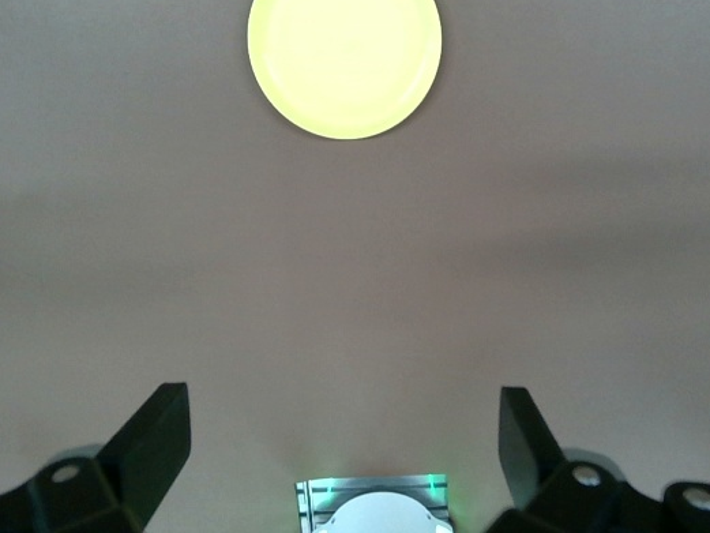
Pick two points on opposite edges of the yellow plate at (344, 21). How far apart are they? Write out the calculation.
Physical span ≈ 18.4 cm
Edge pixels: (248, 38), (440, 38)
Span in the image = 440 - 248 = 192 px
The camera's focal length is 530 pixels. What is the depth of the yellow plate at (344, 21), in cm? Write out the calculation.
Distance = focal length * physical span / span in the image = 530 * 18.4 / 192 = 50.8 cm
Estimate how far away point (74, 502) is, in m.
0.098
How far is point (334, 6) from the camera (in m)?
0.504
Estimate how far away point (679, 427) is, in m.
0.656
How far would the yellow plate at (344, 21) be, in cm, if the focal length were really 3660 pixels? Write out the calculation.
Distance = focal length * physical span / span in the image = 3660 * 18.4 / 192 = 350.8 cm
